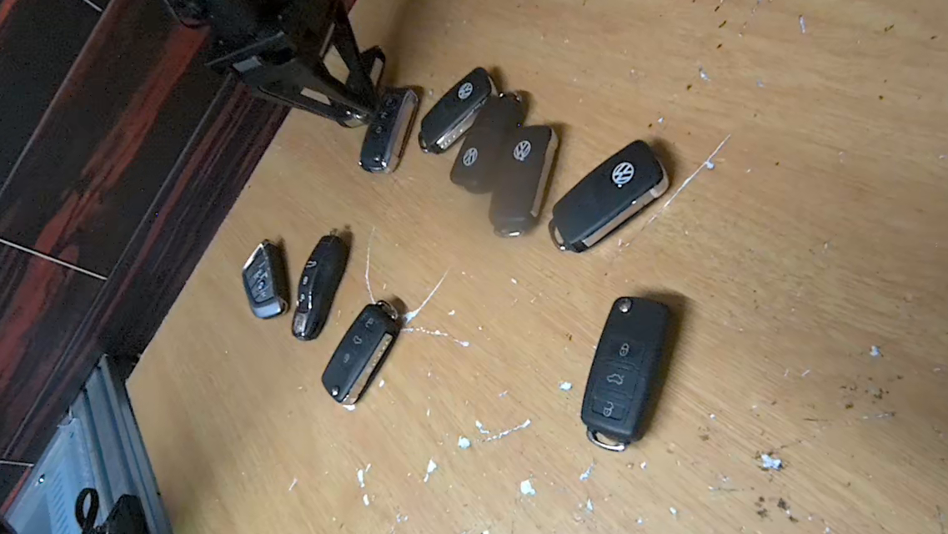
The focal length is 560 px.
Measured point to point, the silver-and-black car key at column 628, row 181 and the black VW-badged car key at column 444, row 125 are 166 mm apart.
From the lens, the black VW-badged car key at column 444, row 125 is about 405 mm away.
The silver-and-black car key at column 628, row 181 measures 35 mm across.
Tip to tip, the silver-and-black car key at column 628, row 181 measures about 68 mm.
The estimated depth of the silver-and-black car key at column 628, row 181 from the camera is 295 mm.
